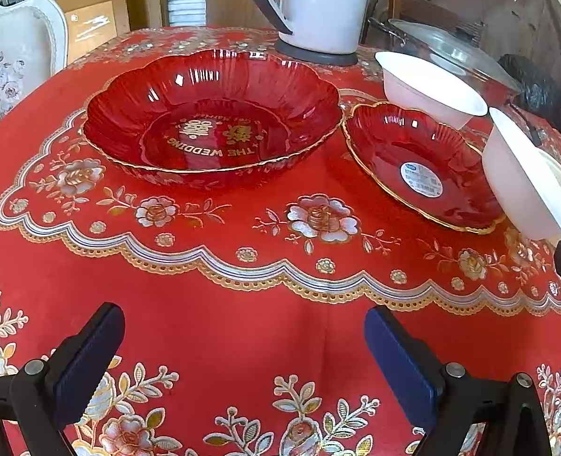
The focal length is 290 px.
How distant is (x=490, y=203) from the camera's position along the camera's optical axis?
0.205 m

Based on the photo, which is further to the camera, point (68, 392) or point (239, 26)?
point (239, 26)

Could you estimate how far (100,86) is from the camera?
0.298 metres

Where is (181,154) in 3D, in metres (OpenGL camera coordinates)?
(-0.078, 0.060, -0.217)

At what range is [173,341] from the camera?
13.3 cm

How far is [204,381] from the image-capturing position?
0.403 ft

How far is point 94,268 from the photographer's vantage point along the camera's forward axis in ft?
0.490

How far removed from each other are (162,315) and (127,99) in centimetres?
19.1

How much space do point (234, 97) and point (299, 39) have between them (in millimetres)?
196

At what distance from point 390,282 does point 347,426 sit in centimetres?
9.0

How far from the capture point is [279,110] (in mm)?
260

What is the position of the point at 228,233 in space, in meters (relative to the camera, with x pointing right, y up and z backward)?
(-0.033, -0.003, -0.178)

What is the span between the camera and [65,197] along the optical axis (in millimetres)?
179

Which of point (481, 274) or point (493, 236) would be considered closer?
point (481, 274)

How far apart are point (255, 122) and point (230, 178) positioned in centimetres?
11.4

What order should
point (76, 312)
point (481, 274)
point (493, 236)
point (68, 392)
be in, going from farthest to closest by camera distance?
point (493, 236), point (481, 274), point (76, 312), point (68, 392)

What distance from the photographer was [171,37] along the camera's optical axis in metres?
0.440

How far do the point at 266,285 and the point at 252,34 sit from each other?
51.2 cm

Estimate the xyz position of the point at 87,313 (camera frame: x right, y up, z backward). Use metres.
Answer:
(-0.107, -0.049, -0.131)

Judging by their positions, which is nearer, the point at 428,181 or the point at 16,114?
the point at 428,181

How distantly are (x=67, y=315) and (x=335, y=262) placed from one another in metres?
0.164

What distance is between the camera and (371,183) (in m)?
0.224

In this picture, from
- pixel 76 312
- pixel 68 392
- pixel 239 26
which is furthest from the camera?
pixel 239 26
